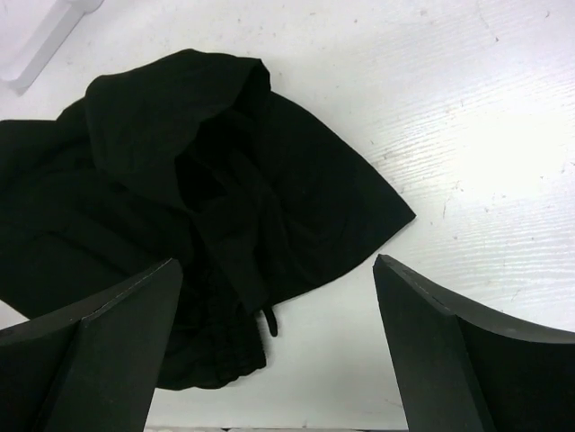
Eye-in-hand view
Query: Of the spot at pixel (331, 202) and the spot at pixel (128, 318), which has the smaller depth?
[A] the spot at pixel (331, 202)
[B] the spot at pixel (128, 318)
Result: B
Query: how far between the spot at pixel (413, 14) and the spot at pixel (128, 318)
[A] 338 mm
[B] 1635 mm
[C] 154 mm
[D] 743 mm
Result: A
Query: In the actual world, the spot at pixel (455, 395) is how far from the spot at pixel (331, 202)?
[A] 389 mm
[B] 251 mm
Result: B
